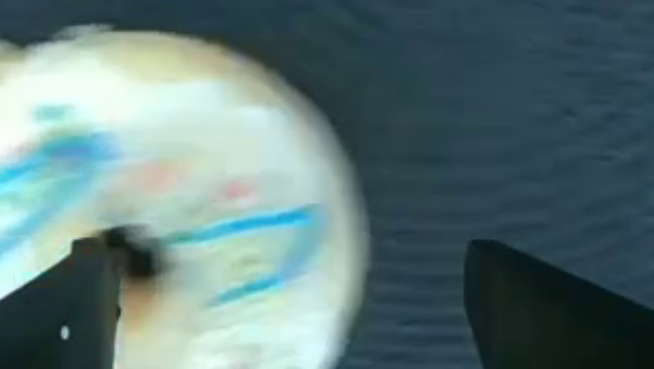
What is the depth value of the point at (149, 219) in cm? Leave out the unit. 10.9
What's the distance to the point at (293, 121) from the camera position in cm? Leave out the unit. 11.7
How far back from the lens is the point at (316, 54) in cm? Leave out the unit. 12.8
How far would I have to move to get from the point at (316, 54) to the point at (149, 219) in a straight line in cm? Leave out the unit. 4.5
Distance of the point at (7, 128) from the lens in cm? Leave out the unit. 10.1
Depth reading at the point at (119, 77) in cm? Leave out the unit. 10.3
i need the depth for the point at (64, 71)
Measure in cm. Leave out the unit. 10.2
